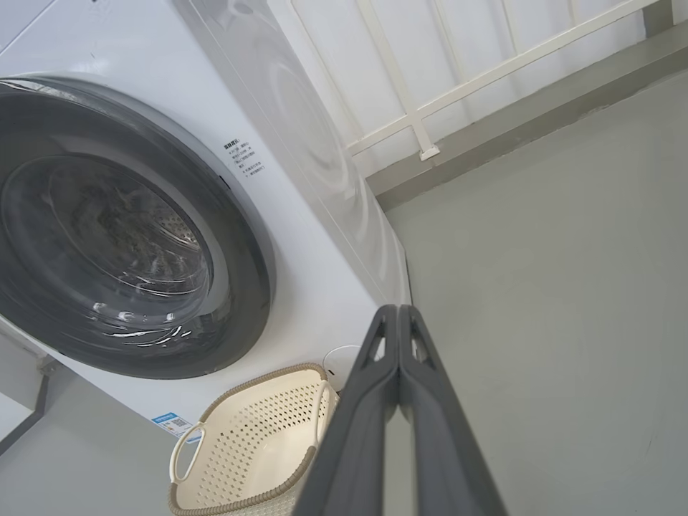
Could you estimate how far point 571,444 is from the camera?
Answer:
0.398m, roughly.
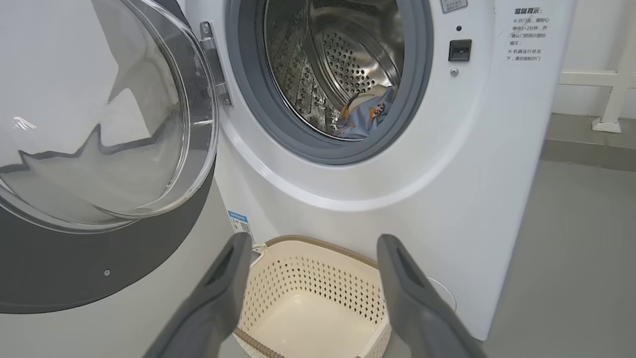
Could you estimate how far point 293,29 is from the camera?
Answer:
0.670m, roughly.
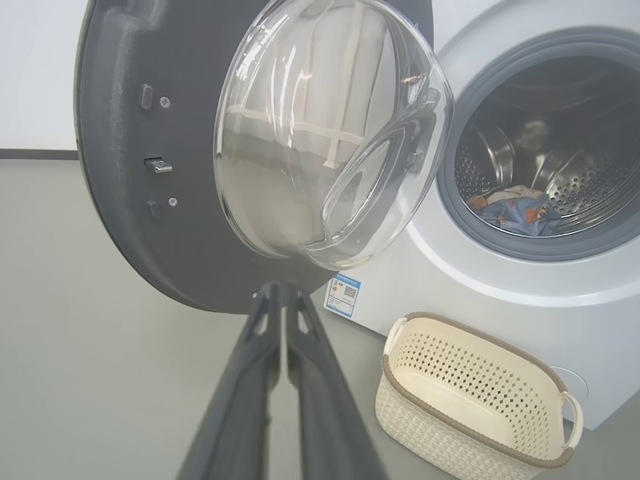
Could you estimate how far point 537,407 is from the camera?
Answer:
0.568m, roughly.
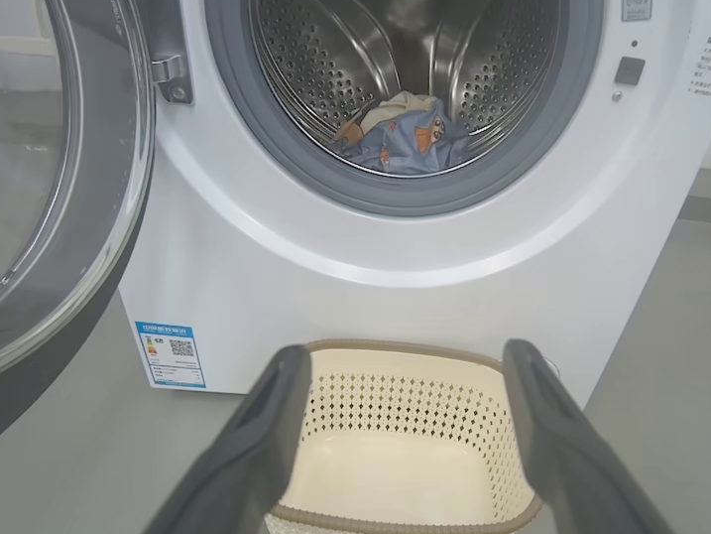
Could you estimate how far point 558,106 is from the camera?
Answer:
0.400m, roughly.
